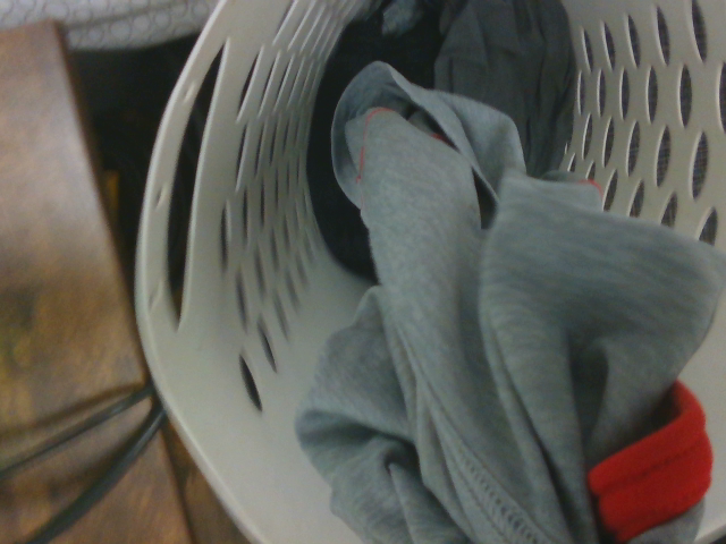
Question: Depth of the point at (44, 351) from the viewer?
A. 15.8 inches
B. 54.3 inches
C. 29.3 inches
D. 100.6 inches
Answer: A

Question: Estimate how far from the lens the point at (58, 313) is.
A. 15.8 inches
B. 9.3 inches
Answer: A

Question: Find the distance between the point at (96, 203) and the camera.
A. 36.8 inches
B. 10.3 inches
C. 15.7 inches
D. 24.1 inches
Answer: C

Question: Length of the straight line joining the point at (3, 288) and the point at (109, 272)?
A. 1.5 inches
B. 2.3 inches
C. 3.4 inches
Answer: B

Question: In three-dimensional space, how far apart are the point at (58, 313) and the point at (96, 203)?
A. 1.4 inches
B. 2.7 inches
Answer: B

